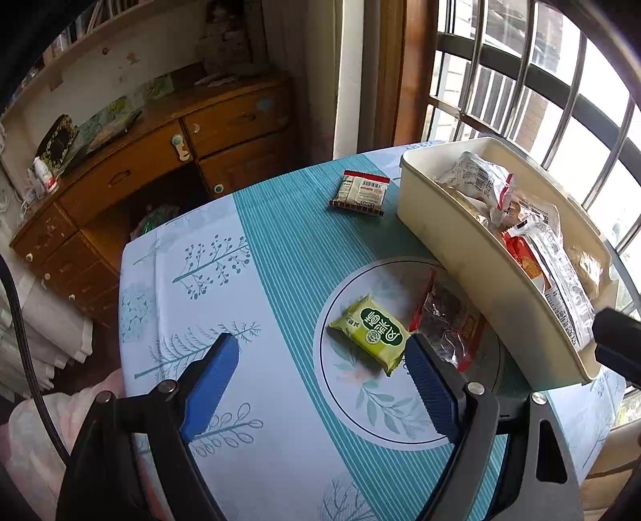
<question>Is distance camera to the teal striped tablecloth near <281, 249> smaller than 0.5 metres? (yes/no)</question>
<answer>yes</answer>
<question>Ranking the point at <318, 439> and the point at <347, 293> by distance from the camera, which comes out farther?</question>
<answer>the point at <347, 293></answer>
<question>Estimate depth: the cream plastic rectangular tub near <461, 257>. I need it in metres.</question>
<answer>around 0.224 metres</answer>
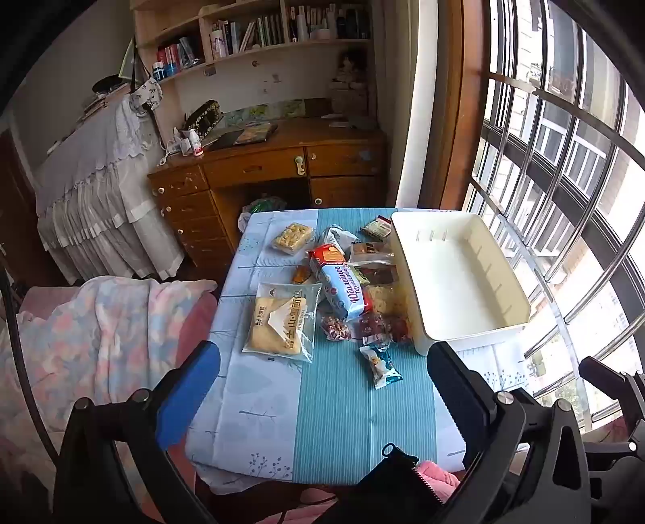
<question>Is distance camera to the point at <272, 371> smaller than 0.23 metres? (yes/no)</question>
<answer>no</answer>
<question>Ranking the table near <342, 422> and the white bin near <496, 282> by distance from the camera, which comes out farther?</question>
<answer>the white bin</answer>
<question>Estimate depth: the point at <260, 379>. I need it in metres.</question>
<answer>around 0.412 metres</answer>
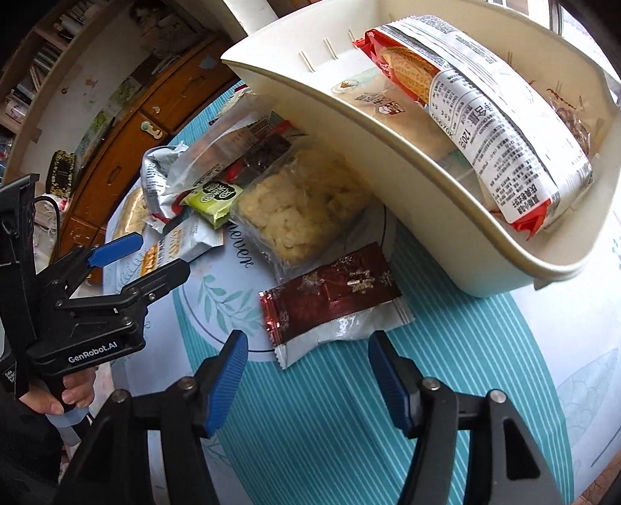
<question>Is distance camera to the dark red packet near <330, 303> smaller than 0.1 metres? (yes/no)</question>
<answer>no</answer>
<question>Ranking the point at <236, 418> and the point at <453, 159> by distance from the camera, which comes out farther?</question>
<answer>the point at <236, 418></answer>
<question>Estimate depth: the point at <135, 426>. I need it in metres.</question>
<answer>around 0.049 metres</answer>
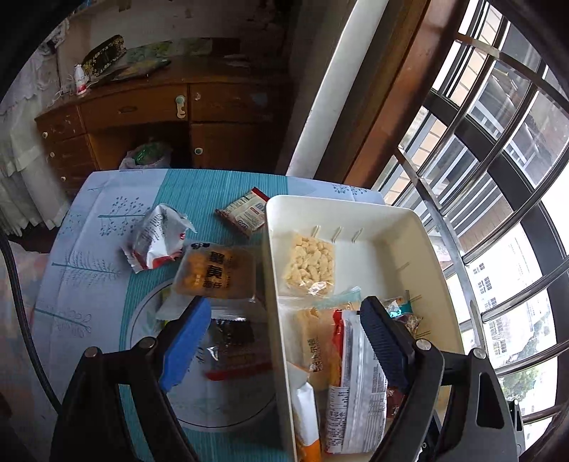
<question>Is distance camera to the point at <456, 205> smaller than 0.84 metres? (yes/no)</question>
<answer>yes</answer>
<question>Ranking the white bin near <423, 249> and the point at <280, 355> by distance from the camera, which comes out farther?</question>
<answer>the white bin near <423, 249></answer>
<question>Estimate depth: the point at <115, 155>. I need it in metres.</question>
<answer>around 0.839 metres</answer>
